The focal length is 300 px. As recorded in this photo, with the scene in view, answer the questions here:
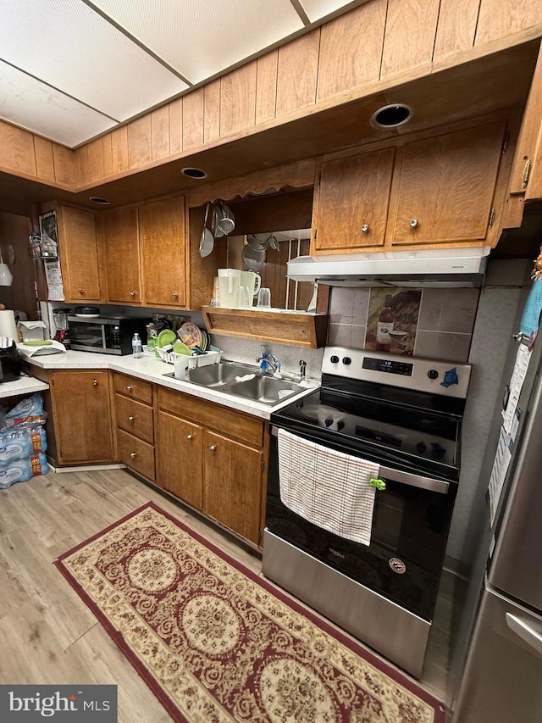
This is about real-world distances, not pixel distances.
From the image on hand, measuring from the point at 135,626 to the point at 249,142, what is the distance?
2173 mm

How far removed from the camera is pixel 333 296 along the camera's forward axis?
1740mm

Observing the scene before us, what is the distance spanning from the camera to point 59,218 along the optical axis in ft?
7.71

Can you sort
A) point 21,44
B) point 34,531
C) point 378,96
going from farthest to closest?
point 34,531
point 21,44
point 378,96

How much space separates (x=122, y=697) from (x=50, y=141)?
2970 millimetres

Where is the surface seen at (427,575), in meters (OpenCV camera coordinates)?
(0.56, 0.77, 1.07)

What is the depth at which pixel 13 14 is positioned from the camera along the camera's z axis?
1.10m

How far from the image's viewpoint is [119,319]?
2.38 metres

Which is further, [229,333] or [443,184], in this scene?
[229,333]

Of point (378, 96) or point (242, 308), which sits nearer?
point (378, 96)

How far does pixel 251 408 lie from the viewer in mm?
1452

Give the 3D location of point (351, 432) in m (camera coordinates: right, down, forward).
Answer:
(0.32, 0.29, 1.21)

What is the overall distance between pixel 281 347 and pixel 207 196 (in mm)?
1063

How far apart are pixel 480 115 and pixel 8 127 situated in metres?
2.54

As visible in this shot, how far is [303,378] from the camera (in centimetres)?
190

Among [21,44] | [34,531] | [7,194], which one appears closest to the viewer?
[21,44]

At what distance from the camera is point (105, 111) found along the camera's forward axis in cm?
164

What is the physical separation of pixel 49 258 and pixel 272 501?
2.61m

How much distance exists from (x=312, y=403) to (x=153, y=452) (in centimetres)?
122

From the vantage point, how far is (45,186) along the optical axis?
2.05m

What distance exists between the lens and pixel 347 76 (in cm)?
102

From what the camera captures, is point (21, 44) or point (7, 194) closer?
point (21, 44)

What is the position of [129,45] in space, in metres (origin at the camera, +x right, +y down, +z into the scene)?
(-0.57, -1.28, 1.20)
